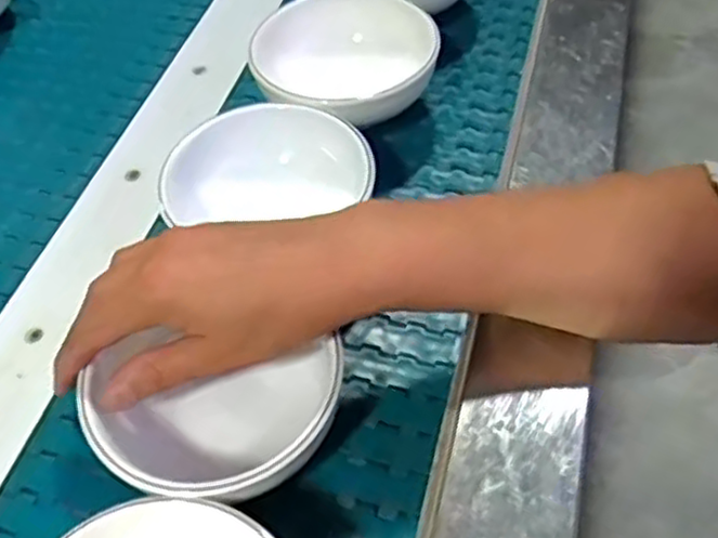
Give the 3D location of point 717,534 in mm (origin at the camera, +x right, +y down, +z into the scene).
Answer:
(499, 370, 1154)

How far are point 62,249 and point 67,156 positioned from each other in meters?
0.09

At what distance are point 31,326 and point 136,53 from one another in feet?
0.81

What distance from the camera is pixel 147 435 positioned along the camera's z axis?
0.35m

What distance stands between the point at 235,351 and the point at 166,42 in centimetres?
34.1

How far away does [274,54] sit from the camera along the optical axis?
49.8cm

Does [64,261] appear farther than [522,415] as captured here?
Yes

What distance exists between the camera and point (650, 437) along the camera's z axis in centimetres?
124.1

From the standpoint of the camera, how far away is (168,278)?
30.3cm

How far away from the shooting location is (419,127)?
0.50m

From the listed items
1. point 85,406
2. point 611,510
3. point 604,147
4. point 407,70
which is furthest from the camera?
point 611,510

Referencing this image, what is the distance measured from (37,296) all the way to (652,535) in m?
1.00

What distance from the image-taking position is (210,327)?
309 mm

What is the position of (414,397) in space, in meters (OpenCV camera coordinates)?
(0.026, 0.062, 0.381)

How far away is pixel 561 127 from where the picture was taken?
0.43 metres

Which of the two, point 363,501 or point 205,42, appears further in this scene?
point 205,42

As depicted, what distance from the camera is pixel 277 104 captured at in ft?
1.43

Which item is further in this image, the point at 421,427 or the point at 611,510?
the point at 611,510

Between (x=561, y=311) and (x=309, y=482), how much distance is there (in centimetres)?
13.4

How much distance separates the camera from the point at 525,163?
418mm

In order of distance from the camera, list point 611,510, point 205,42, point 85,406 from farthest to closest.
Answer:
point 611,510, point 205,42, point 85,406

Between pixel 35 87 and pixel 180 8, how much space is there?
13.3 cm

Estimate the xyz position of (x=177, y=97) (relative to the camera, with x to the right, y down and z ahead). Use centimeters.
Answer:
(-12.7, -12.0, 52.6)
